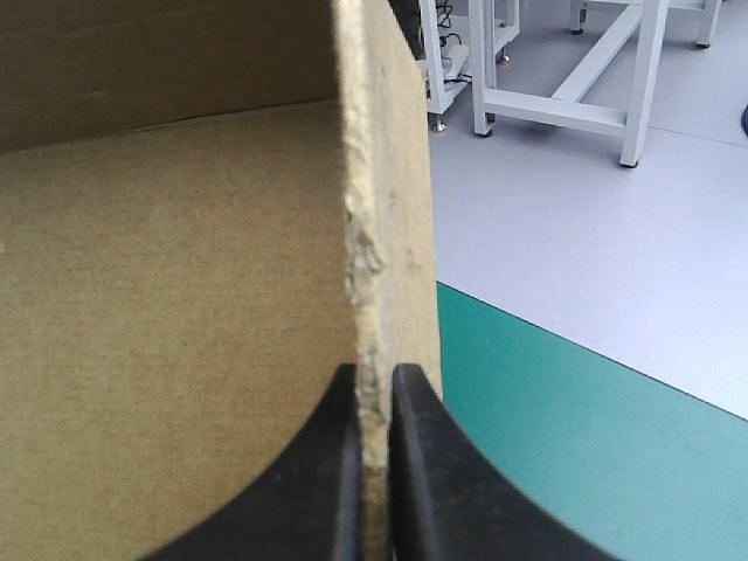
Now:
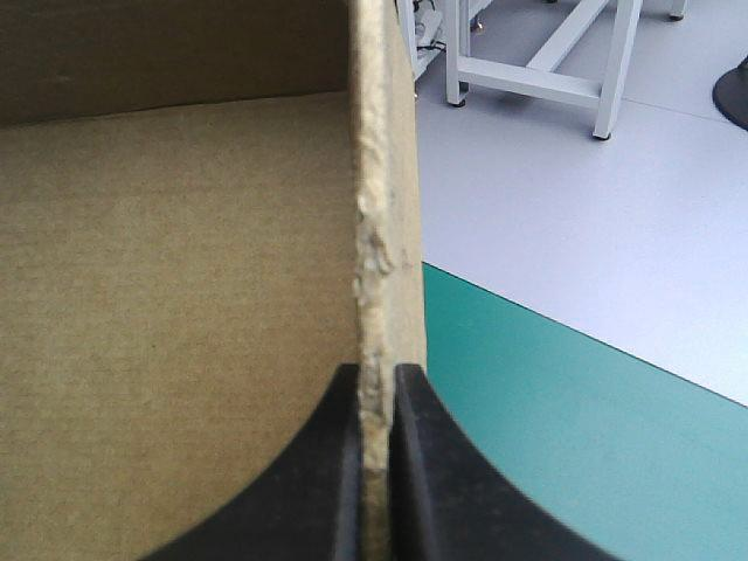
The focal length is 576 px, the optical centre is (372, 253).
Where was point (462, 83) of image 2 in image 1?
[488, 114]
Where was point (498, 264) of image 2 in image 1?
[525, 291]
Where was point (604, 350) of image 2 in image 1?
[614, 367]
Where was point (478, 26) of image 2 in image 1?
[504, 58]
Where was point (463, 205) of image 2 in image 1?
[490, 232]
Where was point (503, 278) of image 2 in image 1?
[530, 305]
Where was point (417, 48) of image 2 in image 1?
[445, 81]
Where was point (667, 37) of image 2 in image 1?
[695, 66]
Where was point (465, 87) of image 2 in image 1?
[492, 118]
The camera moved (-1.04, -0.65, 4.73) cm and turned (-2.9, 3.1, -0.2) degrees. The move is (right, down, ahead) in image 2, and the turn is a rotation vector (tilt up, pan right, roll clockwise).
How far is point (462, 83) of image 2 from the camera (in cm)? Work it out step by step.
Match in image 1: (488, 114)
Lens distortion: small
Corrected for the turn = (488, 114) rotated by (2.9, -3.1, 0.2) degrees = (458, 85)
Parallax in x = 458 − 462 = -4 px, too small to triangulate
Estimated depth ≈ 244.8 cm
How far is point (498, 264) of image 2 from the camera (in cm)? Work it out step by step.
Match in image 1: (525, 291)
Lens distortion: small
Corrected for the turn = (525, 291) rotated by (2.9, -3.1, 0.2) degrees = (492, 262)
Parallax in x = 492 − 498 = -6 px, too small to triangulate
Estimated depth ≈ 180.3 cm
